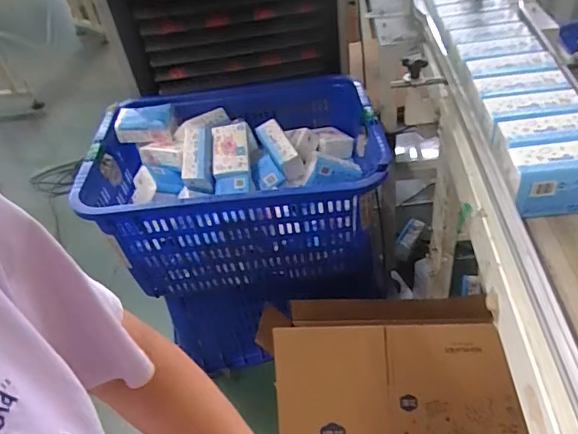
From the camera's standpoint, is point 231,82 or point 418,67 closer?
point 418,67

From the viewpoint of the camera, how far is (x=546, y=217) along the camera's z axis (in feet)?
2.086

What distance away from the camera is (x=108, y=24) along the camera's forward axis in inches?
54.61

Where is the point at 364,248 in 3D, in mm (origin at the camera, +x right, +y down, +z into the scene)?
(187, 76, 1168)

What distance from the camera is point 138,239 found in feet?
3.658

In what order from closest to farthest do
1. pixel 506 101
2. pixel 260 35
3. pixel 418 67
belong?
pixel 506 101
pixel 418 67
pixel 260 35

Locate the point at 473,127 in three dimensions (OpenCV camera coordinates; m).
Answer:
(0.273, -0.132, 0.698)

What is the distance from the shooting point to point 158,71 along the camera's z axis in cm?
132.2

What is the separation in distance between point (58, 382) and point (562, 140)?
0.638m

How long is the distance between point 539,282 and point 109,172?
3.562 ft

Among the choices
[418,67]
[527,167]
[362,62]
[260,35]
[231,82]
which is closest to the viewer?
[527,167]

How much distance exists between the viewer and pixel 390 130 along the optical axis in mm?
1171

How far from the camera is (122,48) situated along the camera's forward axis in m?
1.405

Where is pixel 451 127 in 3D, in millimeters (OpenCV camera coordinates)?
(275, -151, 800)

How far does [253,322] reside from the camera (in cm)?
136.1

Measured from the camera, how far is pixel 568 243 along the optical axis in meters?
0.609

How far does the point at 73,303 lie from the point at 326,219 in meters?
0.814

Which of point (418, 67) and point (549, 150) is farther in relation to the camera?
point (418, 67)

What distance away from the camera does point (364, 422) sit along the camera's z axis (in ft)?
3.537

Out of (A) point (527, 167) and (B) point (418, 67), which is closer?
(A) point (527, 167)

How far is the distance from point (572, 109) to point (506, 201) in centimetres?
17.2

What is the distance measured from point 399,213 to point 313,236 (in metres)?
0.918

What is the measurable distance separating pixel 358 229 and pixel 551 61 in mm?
531
